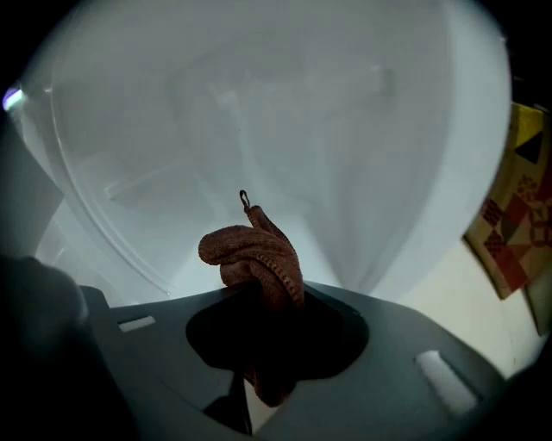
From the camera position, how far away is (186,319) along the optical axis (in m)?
0.041

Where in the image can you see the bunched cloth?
[254, 251]

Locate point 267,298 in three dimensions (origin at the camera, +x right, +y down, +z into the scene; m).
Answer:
(-0.007, 0.057, 0.081)

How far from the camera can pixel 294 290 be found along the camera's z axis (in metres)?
0.077

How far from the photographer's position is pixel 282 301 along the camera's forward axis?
7.8 centimetres

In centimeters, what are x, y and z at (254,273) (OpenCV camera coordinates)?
(-1.6, 3.9, 8.4)

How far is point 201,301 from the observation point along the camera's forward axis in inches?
2.25

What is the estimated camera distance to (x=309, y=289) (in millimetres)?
77

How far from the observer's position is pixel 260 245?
0.091 meters

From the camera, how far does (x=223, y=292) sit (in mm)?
70

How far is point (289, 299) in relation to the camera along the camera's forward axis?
77 millimetres
